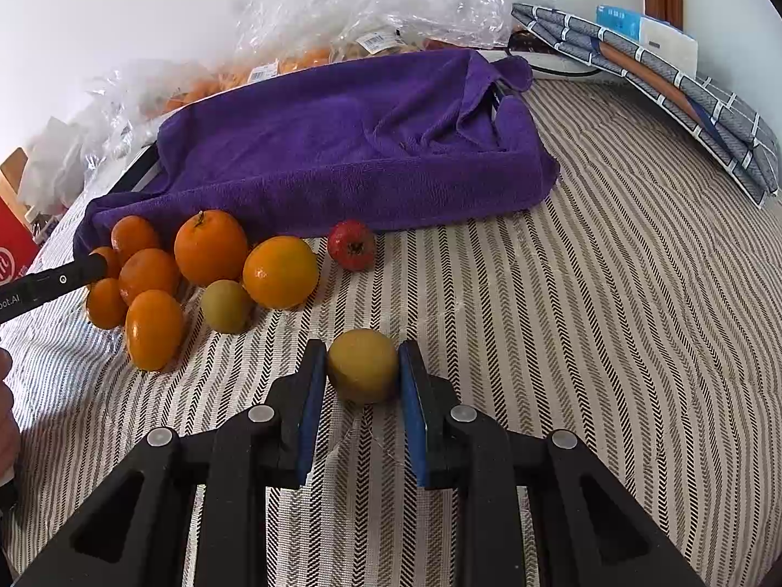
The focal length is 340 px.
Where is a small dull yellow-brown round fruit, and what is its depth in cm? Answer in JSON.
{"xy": [362, 357], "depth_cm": 10.6}
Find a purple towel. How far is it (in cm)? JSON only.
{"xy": [396, 142], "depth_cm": 21.5}
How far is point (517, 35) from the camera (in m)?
0.288
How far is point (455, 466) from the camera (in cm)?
6.3
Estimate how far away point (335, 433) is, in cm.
11.1
